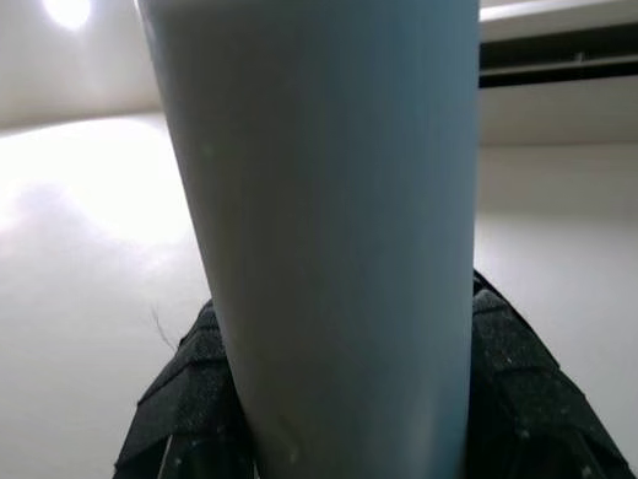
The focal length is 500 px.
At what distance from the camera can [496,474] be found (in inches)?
2.43

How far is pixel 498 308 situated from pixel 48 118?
909 millimetres

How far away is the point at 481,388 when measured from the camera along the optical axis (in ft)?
0.213

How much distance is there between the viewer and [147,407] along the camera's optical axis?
0.066m

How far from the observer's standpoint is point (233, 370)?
0.063 m

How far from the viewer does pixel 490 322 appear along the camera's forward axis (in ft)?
0.240

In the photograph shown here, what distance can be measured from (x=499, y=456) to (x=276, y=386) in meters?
0.028

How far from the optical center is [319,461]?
0.061 meters

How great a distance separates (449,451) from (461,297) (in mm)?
20

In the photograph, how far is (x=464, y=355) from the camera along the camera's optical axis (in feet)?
0.205

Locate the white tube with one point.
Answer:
[320, 251]

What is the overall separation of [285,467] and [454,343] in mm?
27

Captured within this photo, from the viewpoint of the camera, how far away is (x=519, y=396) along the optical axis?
0.202ft

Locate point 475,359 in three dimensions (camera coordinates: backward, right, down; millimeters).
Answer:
(-68, 21, 16)

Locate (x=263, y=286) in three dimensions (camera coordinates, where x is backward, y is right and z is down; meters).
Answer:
(-0.055, -0.006, 0.005)
